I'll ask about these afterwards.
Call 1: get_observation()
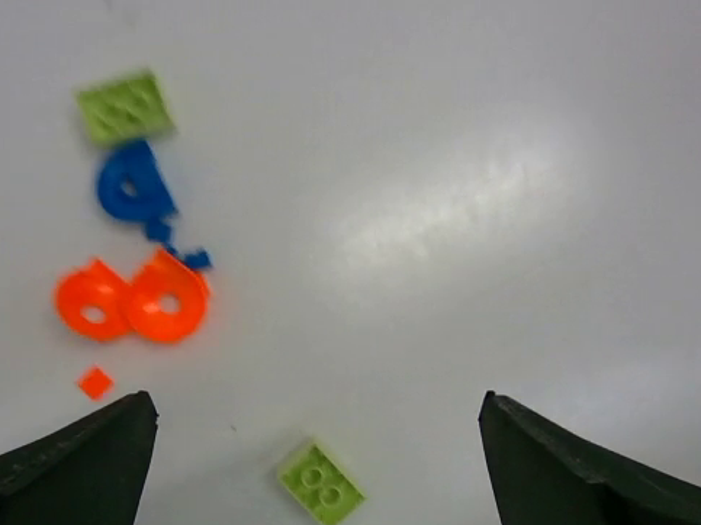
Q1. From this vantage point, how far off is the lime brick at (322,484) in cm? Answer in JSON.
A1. {"estimate_cm": 34.1}

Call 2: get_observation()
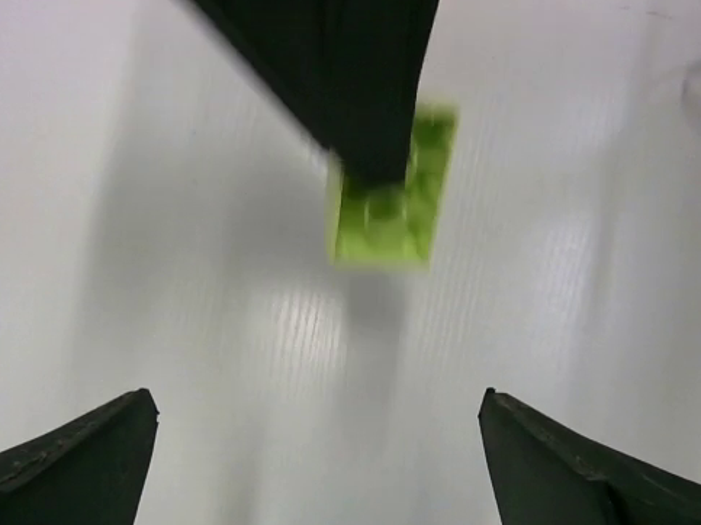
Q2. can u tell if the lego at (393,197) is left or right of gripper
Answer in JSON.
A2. {"estimate": "right"}

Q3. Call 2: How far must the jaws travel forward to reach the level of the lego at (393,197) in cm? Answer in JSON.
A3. {"estimate_cm": 5.8}

